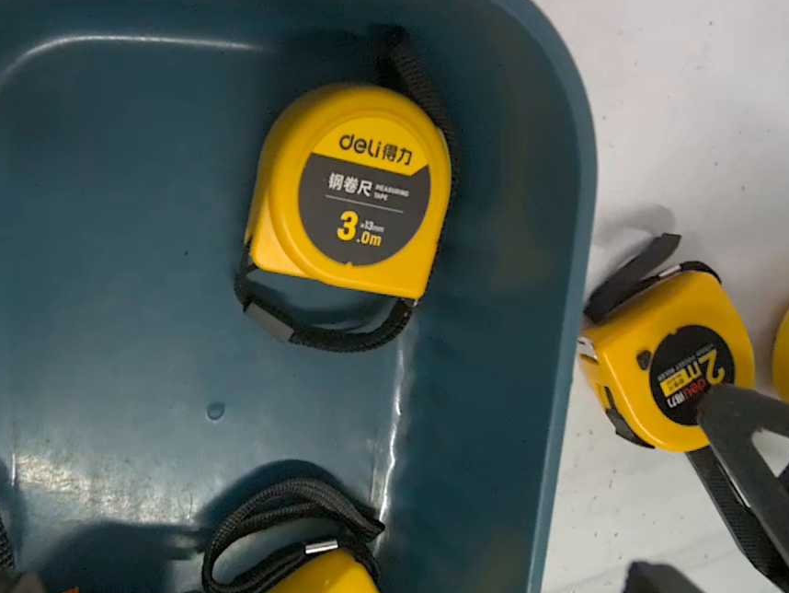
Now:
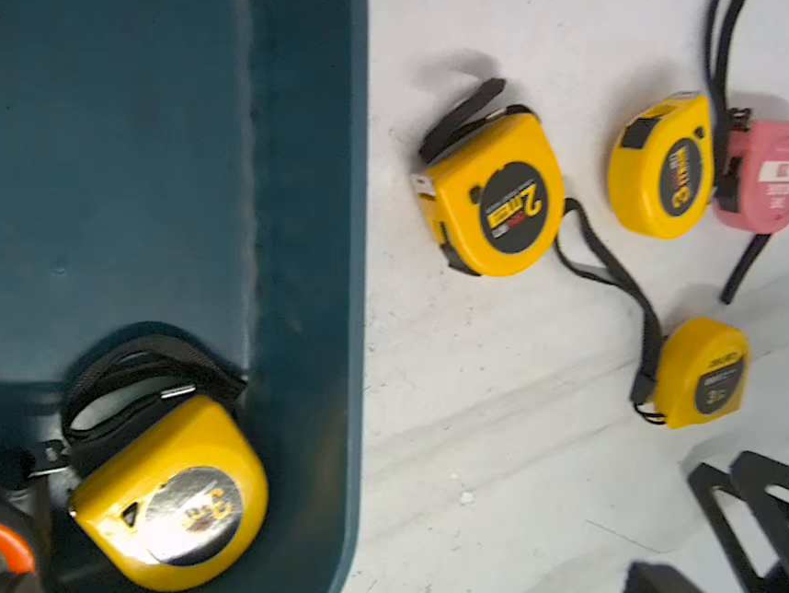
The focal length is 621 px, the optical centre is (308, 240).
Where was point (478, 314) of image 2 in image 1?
[620, 478]
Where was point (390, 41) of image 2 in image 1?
hidden
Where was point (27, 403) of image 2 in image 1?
[166, 547]
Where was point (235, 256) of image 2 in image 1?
[389, 410]
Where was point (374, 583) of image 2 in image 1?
out of view
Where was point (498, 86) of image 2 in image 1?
[673, 242]
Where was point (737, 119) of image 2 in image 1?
out of view
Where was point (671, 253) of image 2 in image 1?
out of view
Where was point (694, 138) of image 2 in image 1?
out of view
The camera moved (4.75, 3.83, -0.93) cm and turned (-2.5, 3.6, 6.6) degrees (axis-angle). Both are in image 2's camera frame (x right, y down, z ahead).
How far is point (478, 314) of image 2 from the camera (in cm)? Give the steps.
In image 1: (620, 478)
Lens distortion: small, but non-square pixels can throw off triangulation
Depth ≈ 29.2 cm
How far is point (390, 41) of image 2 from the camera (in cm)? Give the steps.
In image 1: hidden, so can't triangulate
Depth ≈ 24.1 cm
